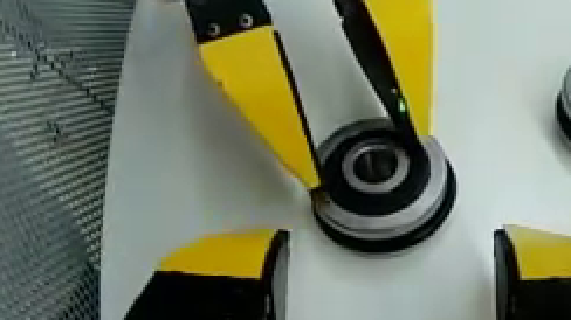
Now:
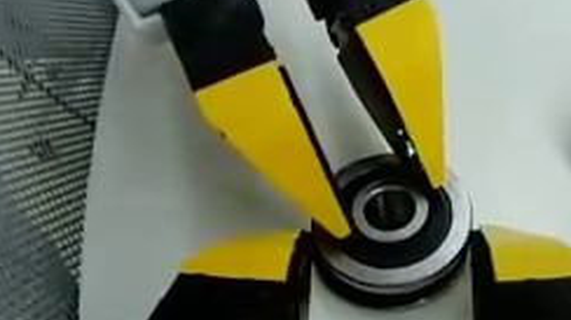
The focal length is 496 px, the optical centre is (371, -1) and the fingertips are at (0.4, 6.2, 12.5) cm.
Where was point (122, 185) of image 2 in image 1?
[142, 144]
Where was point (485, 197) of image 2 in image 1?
[464, 160]
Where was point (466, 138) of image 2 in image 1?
[450, 106]
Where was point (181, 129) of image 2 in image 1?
[190, 90]
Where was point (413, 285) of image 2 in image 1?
[393, 231]
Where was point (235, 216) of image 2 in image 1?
[239, 172]
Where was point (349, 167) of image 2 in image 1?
[344, 128]
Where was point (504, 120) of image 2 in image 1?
[485, 91]
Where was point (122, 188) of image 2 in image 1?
[142, 147]
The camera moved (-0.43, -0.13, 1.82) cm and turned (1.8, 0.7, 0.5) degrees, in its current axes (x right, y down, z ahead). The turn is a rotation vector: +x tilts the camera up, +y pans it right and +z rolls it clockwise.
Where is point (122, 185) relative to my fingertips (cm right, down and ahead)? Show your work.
Match in image 1: (142, 144)
Lens distortion: too large to triangulate
Depth ≈ 14.9 cm
Right of the camera ≈ -8.7 cm
Down from the camera ≈ 6.6 cm
Offset = (right, down, depth) - fingertips = (-8.7, 6.6, 14.9) - (0.4, 6.2, 12.5) = (-9.1, 0.4, 2.4) cm
Between the fingers? no
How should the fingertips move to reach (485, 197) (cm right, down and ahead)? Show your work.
Match in image 1: (464, 160)
Lens distortion: too large to triangulate
Depth ≈ 13.6 cm
Right of the camera ≈ 3.4 cm
Down from the camera ≈ 5.9 cm
Offset = (right, down, depth) - fingertips = (3.4, 5.9, 13.6) - (0.4, 6.2, 12.5) = (3.0, -0.3, 1.1) cm
Between the fingers? maybe
